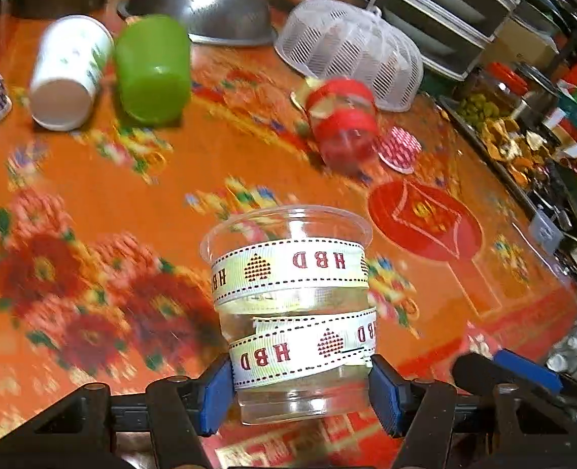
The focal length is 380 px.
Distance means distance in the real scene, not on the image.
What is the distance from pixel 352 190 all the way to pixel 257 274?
229 mm

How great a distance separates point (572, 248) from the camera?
476 millimetres

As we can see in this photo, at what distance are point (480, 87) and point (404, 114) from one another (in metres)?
0.180

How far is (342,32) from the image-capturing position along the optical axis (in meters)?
0.429

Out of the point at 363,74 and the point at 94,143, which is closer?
the point at 94,143

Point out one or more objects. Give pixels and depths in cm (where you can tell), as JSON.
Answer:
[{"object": "clear plastic cup", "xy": [293, 307]}, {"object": "orange table", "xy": [97, 201], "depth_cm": 22.7}]

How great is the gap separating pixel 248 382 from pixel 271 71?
0.412 metres

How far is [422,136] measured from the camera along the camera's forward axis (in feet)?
1.638

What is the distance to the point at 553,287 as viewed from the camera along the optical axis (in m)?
0.399

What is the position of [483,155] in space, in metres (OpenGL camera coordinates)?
(0.322, 0.139, -0.561)

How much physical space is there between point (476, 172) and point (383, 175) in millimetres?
219

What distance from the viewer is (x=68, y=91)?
0.736 ft

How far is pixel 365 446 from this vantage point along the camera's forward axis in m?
0.187

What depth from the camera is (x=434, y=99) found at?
62.3 cm

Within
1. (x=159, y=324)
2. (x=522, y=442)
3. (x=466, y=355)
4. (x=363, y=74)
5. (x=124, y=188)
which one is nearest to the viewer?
(x=522, y=442)

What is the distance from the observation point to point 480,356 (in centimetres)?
15.5

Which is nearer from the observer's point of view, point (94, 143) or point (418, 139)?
point (94, 143)

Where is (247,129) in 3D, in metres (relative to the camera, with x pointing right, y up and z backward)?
(-0.038, 0.097, -0.338)
